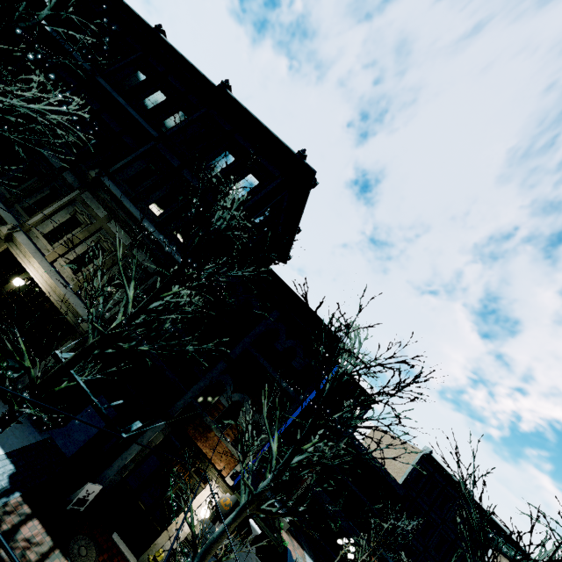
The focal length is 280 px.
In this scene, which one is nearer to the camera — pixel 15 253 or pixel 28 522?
pixel 28 522

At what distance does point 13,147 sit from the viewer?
12383mm

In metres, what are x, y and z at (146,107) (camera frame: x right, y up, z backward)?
(-6.51, 8.38, -13.58)

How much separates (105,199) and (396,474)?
37153 millimetres

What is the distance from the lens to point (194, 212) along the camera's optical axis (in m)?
6.41

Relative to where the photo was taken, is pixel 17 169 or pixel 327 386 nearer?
pixel 327 386

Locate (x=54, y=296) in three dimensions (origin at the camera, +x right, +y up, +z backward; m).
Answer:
(-8.33, -0.56, -10.31)

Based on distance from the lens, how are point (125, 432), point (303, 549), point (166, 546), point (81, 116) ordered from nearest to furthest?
point (125, 432)
point (166, 546)
point (81, 116)
point (303, 549)

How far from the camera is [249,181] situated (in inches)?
498

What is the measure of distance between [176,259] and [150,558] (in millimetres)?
9561

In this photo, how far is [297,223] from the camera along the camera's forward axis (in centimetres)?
1664

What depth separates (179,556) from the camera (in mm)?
9195

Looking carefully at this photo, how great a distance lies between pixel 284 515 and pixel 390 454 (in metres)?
34.7

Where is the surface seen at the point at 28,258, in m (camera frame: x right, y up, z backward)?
(-9.48, 0.84, -10.55)

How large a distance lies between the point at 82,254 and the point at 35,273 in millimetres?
1661

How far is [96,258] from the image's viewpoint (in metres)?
11.1

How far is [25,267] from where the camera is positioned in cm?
1051

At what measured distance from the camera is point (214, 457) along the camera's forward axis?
981cm

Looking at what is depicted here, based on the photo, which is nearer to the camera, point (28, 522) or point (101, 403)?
point (28, 522)

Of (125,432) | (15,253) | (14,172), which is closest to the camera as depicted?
(125,432)

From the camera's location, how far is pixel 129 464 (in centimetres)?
953

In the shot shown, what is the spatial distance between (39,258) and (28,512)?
314 inches

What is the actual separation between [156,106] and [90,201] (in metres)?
5.84
